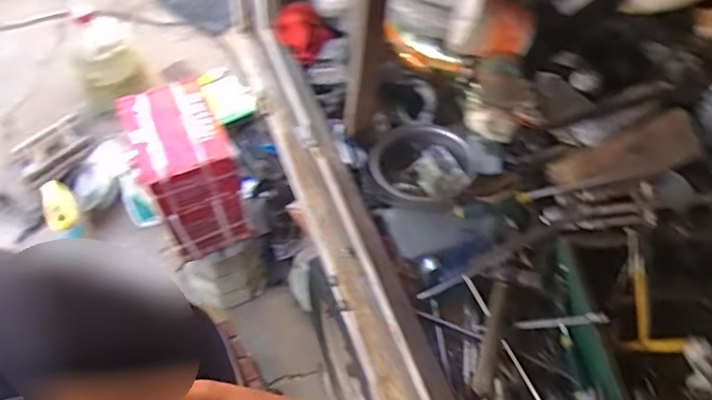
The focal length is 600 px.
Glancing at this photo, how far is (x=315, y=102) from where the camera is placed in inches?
49.00

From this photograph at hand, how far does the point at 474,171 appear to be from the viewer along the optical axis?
3.717 ft

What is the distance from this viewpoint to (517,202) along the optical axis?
1070 millimetres

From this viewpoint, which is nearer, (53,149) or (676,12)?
(676,12)

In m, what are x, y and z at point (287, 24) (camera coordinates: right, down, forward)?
(-0.145, -0.373, 1.272)

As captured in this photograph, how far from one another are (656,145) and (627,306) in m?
0.286

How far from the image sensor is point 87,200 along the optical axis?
177.5 centimetres

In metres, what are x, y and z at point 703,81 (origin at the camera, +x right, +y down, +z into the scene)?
(0.648, -0.222, 1.116)

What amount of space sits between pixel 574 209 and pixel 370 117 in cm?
39.6

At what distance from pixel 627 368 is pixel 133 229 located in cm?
139.3

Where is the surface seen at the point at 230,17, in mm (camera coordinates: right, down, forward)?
(-445, -649, 2124)

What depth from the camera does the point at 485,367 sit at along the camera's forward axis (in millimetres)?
948

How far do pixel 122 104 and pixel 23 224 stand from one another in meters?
0.651

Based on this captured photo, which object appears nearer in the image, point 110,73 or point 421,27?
point 421,27

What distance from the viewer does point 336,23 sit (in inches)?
50.20

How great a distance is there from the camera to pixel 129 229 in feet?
5.854

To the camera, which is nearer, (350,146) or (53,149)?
(350,146)

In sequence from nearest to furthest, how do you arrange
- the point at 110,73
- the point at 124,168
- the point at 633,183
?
1. the point at 633,183
2. the point at 124,168
3. the point at 110,73

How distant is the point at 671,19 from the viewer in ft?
3.883

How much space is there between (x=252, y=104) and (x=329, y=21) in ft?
2.754

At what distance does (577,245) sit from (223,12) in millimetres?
1583

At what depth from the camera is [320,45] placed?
1.325 meters

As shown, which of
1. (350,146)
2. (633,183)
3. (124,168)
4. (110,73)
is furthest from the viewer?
(110,73)
